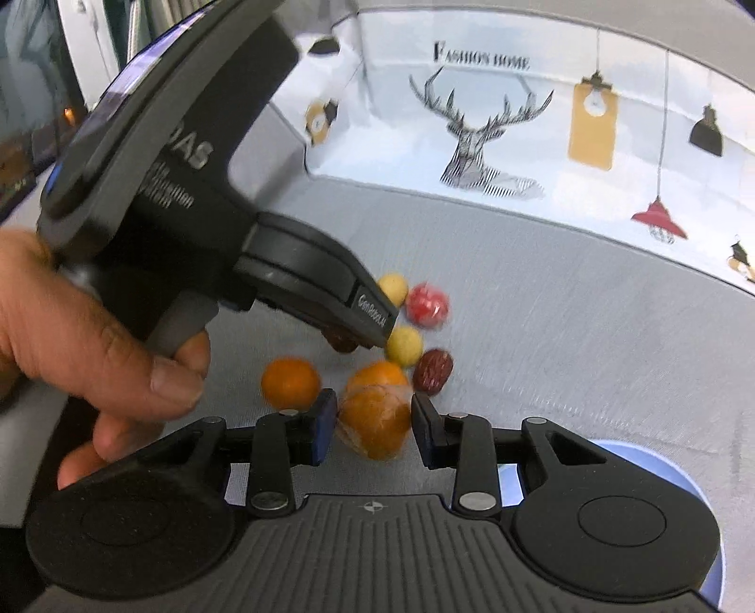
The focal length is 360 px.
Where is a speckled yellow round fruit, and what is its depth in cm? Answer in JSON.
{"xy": [397, 286], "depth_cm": 26.3}
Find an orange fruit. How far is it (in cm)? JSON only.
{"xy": [289, 384], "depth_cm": 21.0}
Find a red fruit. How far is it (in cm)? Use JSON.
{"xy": [428, 309], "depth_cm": 24.8}
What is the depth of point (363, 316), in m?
0.13
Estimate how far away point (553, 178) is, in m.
0.36
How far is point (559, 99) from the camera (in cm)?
33.8
